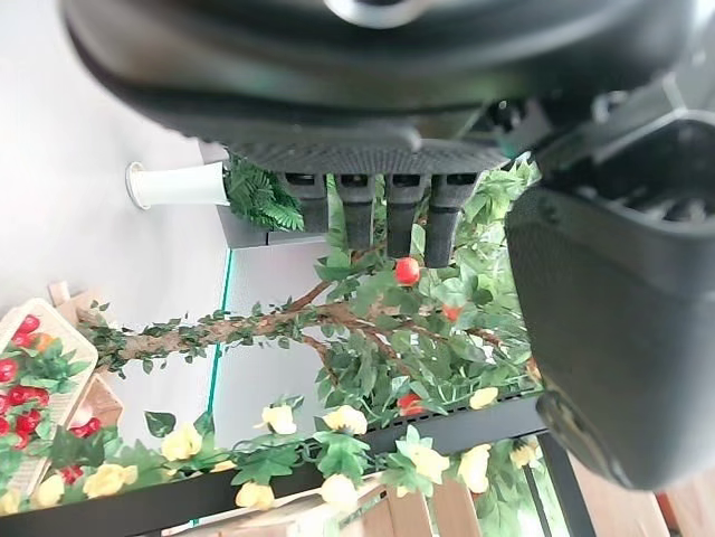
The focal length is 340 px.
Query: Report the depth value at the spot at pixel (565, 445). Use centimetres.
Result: 9.1 cm.
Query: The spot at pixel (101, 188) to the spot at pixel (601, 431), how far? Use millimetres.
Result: 1794 mm.
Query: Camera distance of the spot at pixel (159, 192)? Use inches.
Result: 61.7 in.
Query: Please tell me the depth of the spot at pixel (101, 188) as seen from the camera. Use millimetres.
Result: 1387 mm.
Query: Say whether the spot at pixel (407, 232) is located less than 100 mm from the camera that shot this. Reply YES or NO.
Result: NO.
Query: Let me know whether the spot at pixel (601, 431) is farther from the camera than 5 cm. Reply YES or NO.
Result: YES.
